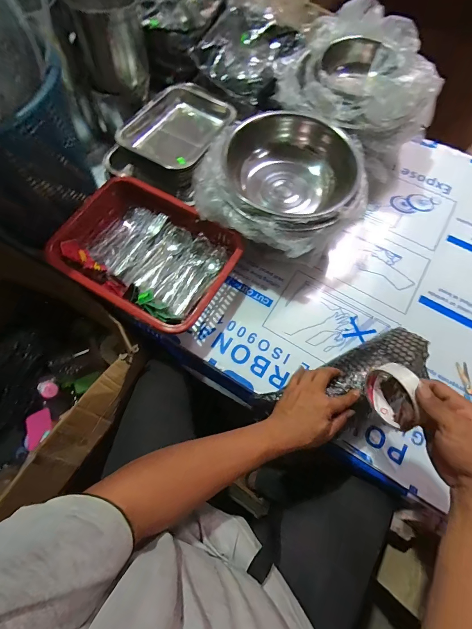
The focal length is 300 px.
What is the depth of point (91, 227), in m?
0.572
